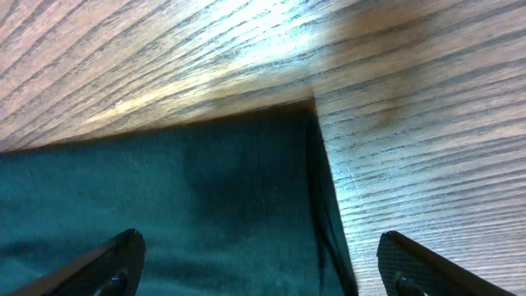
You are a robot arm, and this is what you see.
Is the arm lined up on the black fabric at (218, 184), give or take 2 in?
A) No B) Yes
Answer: B)
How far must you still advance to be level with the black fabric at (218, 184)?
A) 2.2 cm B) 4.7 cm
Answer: B)
